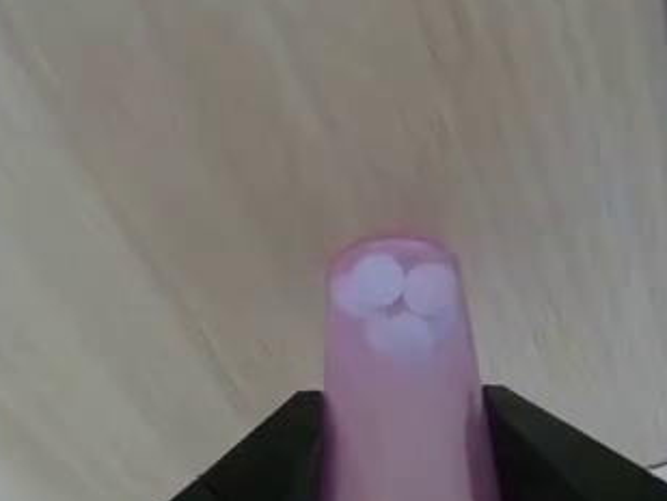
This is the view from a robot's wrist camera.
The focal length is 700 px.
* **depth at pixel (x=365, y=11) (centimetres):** 10
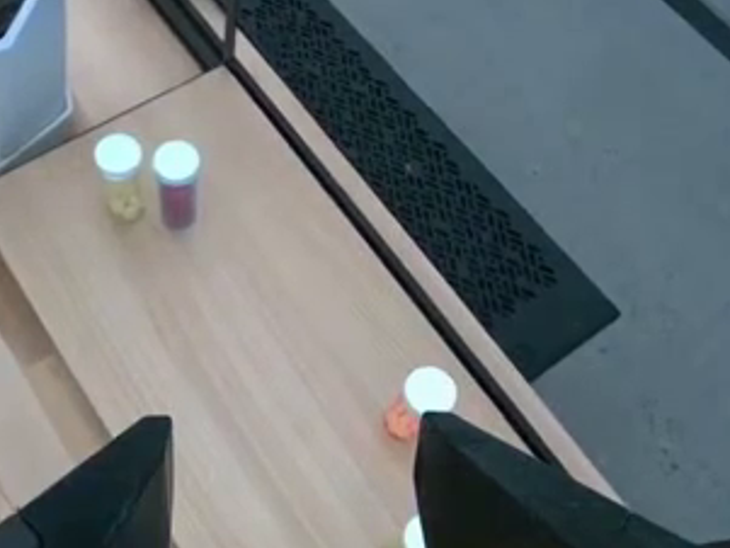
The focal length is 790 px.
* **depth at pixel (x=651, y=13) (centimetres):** 196
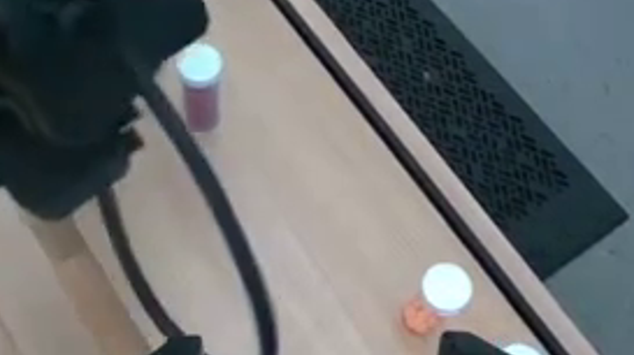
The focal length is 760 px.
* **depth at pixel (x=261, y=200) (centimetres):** 48
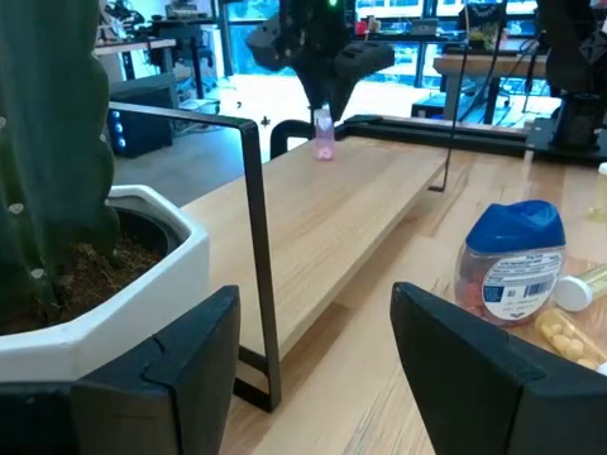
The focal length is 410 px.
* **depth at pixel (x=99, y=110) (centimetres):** 14
